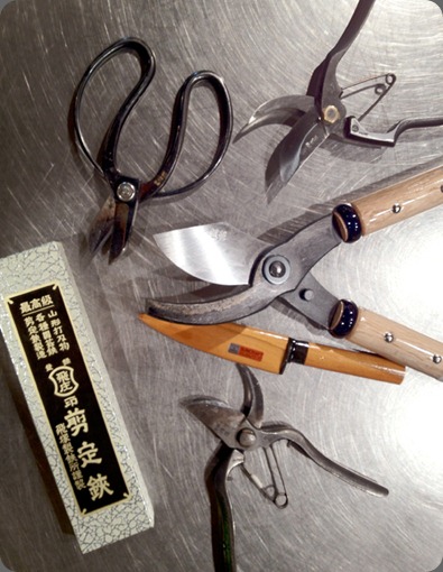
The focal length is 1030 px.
Tell me if the dark curved handle grip located at column 125, row 105 is beyond 100 cm from the camera.
Answer: Nope
Need depth of the spot at column 210, row 160 from the camera. A rough figure will do.
Answer: 83 cm
Where along the depth axis is the black label on box located at column 68, row 398, counting from the camera? A rough figure will do.
Answer: 80 cm
